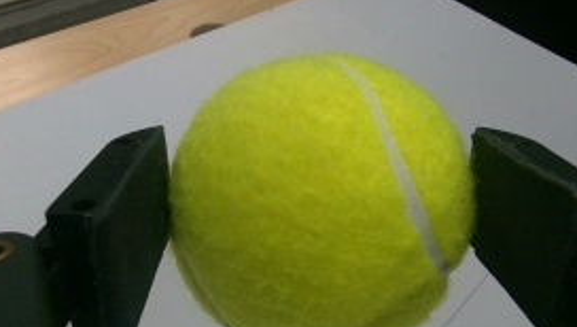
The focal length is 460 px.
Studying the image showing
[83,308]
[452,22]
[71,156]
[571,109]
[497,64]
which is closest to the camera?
[83,308]

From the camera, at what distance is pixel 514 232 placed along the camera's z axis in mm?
86

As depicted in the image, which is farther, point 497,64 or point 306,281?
point 497,64

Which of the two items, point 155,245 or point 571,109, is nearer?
point 155,245

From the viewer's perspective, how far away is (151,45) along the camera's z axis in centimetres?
43.2

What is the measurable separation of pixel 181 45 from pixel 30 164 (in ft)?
0.546

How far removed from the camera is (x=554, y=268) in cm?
7.5

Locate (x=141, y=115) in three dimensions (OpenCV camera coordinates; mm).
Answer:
(-105, -33, 331)

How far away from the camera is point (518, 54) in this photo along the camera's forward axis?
466mm

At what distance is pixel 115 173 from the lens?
80 mm

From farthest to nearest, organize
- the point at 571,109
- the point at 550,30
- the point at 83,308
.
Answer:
1. the point at 550,30
2. the point at 571,109
3. the point at 83,308

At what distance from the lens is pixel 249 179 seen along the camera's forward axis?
76mm

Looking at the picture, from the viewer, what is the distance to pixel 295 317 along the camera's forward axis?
2.99 inches

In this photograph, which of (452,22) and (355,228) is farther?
(452,22)

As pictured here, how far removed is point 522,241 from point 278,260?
0.046 meters

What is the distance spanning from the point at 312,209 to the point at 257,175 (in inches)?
0.42

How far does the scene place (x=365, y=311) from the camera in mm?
76

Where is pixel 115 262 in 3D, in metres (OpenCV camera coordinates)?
(-0.028, 0.016, 0.072)

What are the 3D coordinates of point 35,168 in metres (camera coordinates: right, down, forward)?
(-0.157, 0.004, 0.285)

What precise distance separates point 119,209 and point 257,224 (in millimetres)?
22

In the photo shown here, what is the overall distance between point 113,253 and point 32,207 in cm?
22.7

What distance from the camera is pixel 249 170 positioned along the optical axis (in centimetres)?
7.6

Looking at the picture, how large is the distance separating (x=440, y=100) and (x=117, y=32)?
0.299 meters
